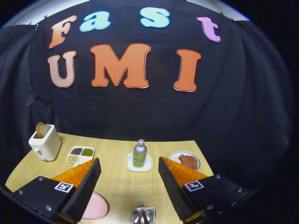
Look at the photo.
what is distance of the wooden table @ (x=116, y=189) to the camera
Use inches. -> 14.3 in
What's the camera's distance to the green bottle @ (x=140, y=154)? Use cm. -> 44.8 cm
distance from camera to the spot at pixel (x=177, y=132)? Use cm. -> 80.3 cm
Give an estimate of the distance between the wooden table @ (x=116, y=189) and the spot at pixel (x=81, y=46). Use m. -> 0.881 m
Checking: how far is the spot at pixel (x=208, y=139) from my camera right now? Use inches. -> 32.2 in
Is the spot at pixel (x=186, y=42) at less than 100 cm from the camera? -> Yes
